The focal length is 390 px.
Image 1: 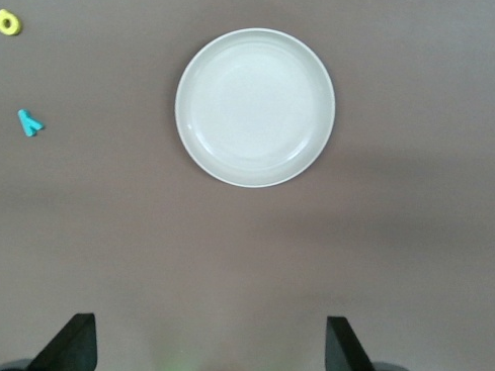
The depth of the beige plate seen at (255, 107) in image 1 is 506 millimetres.
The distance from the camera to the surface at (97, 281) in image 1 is 592 millimetres.
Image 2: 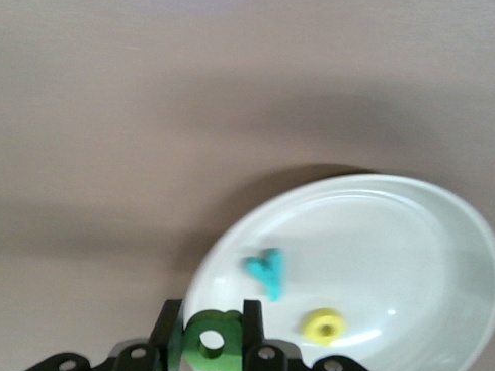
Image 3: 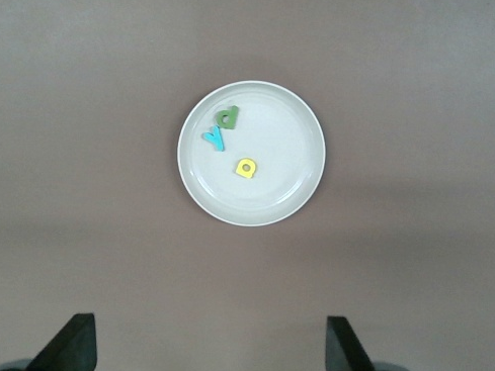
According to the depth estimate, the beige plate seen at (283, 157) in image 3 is 548 millimetres from the camera.
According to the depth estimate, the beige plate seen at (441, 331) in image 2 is 275 millimetres from the camera.
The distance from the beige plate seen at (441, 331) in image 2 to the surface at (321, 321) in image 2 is 87 millimetres.
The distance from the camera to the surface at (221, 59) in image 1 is 482 millimetres.
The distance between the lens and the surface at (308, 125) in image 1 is 512 millimetres.
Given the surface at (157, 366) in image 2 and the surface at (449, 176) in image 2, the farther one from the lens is the surface at (449, 176) in image 2.
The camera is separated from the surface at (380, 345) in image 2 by 284 millimetres.
